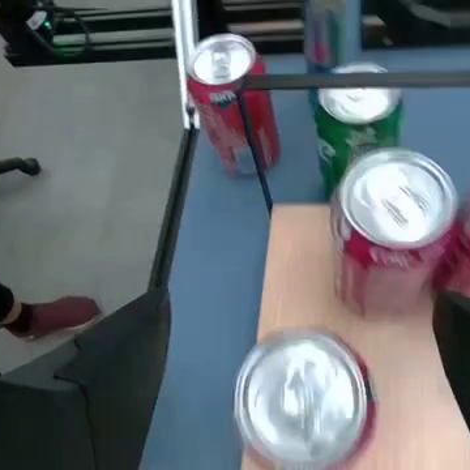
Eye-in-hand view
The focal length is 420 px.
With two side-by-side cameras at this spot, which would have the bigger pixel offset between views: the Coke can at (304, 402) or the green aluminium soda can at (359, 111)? The Coke can
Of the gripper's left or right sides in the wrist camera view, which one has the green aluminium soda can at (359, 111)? Right
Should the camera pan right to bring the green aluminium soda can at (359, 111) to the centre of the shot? Yes
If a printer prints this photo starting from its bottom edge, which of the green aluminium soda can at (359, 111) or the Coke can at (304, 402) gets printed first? The Coke can
